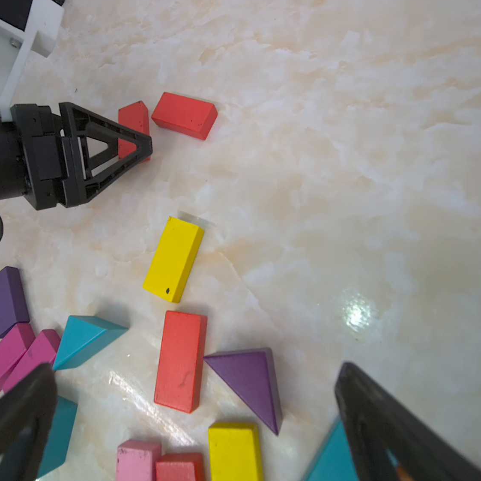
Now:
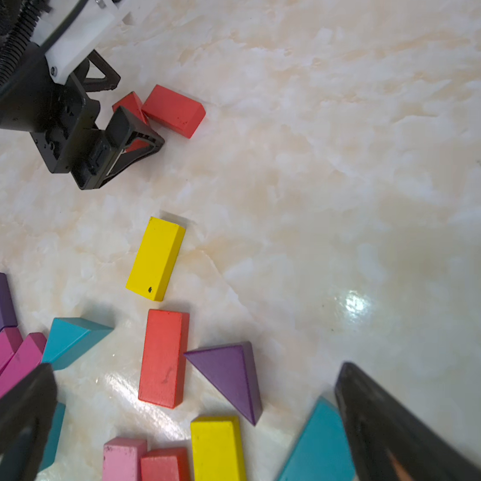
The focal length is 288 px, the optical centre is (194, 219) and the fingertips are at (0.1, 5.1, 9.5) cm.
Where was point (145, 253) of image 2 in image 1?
[162, 253]
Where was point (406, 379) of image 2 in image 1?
[434, 394]
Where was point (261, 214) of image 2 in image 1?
[283, 218]
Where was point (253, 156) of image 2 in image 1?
[276, 159]
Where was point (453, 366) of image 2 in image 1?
out of view
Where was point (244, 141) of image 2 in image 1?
[266, 143]
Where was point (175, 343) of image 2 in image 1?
[193, 346]
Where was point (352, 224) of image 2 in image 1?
[379, 232]
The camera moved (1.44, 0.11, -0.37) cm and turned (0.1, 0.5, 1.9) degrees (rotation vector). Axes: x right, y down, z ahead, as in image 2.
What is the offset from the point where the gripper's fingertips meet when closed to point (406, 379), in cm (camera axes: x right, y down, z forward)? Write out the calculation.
Match in image 1: (434, 394)
Lens distortion: small
Without the rotation = (434, 394) rotated by (-0.1, -0.5, -1.9) degrees = (436, 385)
Disparity in x = 436 − 406 = 30 px
Pixels from centre = 436 − 194 = 242 px
Depth = (focal length × move right − pixels from centre × move ahead) ÷ disparity = (288 × 1.44 − 242 × (-0.37)) ÷ 30 = (414.72 − (-89.54)) ÷ 30 = 504.26 ÷ 30 = 16.8 cm
Right of the camera ≈ 12.4 cm
Down from the camera ≈ 8.7 cm
From the fingertips = (right, down, depth) − fingertips = (12.4, 8.7, 16.8) − (0.1, 5.1, 9.5) = (12.3, 3.6, 7.3) cm
Would the fingertips close on that exact spot? no
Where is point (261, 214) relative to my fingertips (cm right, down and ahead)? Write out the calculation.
Match in image 1: (283, 218)
Lens distortion: small
Without the rotation = (283, 218) rotated by (-0.1, -0.5, -1.9) degrees = (280, 216)
Disparity in x = 280 − 261 = 19 px
Pixels from centre = 280 − 194 = 86 px
Depth = (focal length × move right − pixels from centre × move ahead) ÷ disparity = (288 × 1.44 − 86 × (-0.37)) ÷ 19 = (414.72 − (-31.82)) ÷ 19 = 446.54 ÷ 19 = 23.5 cm
Right of the camera = (x − centre x) × depth ÷ focal length = (261 − 194) × 23.5 ÷ 288 = 5.5 cm
Down from the camera = (y − centre y) × depth ÷ focal length = (214 − 219) × 23.5 ÷ 288 = -0.4 cm
From the fingertips = (right, down, depth) − fingertips = (5.5, -0.4, 23.5) − (0.1, 5.1, 9.5) = (5.4, -5.5, 14.0) cm
Would the fingertips close on that exact spot? no
